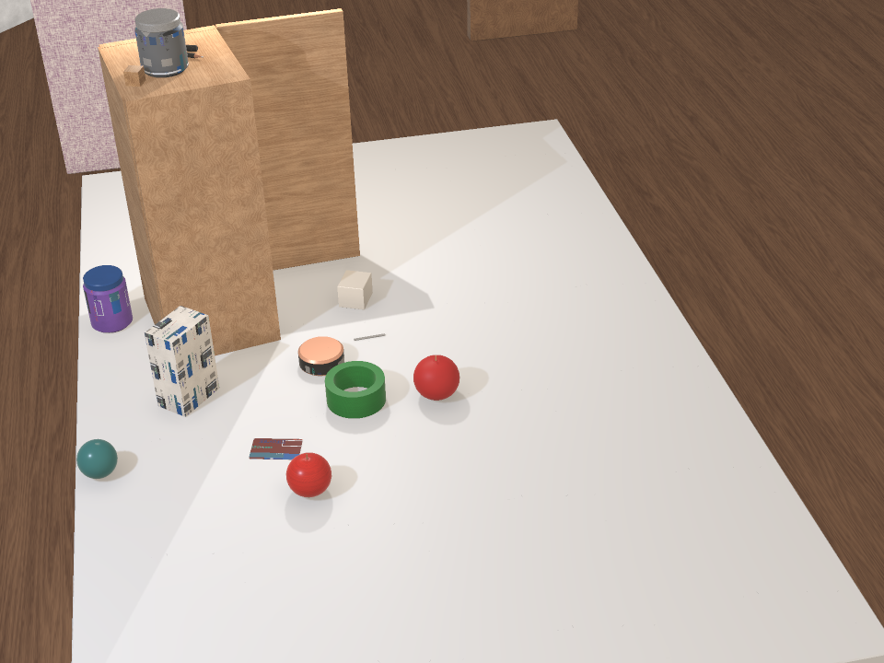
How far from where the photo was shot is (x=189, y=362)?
7.572 ft

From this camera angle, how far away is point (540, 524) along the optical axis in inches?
82.81

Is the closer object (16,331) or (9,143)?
(16,331)

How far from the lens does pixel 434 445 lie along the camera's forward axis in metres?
2.268

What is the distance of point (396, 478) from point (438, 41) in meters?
3.409

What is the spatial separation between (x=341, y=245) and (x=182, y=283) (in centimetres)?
45.2

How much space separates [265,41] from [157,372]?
0.648 metres

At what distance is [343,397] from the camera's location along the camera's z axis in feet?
7.570

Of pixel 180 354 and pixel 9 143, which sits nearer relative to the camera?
pixel 180 354

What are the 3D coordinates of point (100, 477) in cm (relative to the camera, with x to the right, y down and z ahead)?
(-56.9, 24.3, 219.6)

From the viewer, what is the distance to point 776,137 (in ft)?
14.961

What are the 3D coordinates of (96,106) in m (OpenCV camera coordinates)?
(-1.141, -0.743, 4.345)

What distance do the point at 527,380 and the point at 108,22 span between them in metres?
2.414

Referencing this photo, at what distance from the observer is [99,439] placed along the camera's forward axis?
2204 mm

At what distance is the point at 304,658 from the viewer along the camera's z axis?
1890mm

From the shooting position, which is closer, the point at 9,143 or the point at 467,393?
the point at 467,393

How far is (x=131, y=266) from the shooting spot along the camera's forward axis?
2.760m
